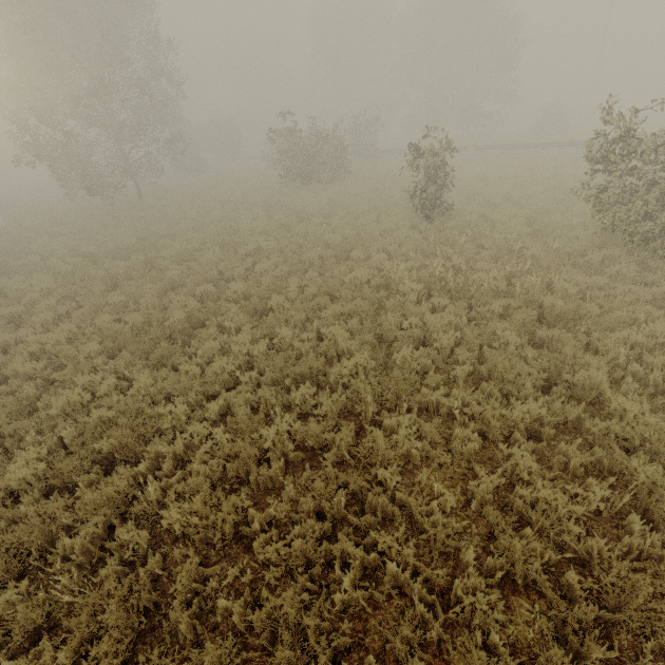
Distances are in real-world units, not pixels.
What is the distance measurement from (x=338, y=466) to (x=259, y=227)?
41.5ft

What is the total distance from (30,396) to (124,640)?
5.80 meters

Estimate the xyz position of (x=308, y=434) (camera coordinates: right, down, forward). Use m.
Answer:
(-0.36, 1.57, 5.22)

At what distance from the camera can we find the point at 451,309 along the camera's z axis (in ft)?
25.9

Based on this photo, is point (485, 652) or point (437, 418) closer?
point (485, 652)

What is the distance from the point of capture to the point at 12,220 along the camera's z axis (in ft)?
89.5

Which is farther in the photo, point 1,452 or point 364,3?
point 364,3

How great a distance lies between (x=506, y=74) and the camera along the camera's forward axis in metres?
33.2

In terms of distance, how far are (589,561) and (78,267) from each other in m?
18.3

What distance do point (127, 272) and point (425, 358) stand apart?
1158cm

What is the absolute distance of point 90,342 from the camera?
819cm

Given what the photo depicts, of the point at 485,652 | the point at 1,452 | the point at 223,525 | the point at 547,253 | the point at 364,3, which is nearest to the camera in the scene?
the point at 485,652

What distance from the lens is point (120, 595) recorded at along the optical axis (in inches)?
144

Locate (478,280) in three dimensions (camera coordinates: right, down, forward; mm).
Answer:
(3777, -1349, 8698)

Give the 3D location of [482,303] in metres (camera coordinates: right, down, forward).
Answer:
(3.44, -0.66, 7.70)

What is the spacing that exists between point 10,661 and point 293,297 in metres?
7.77

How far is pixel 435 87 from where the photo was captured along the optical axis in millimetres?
33634

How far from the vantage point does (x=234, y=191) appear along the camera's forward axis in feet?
82.3

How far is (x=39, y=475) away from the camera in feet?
17.8

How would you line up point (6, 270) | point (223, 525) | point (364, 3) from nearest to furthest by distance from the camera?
point (223, 525) < point (6, 270) < point (364, 3)

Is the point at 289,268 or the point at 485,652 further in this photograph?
the point at 289,268
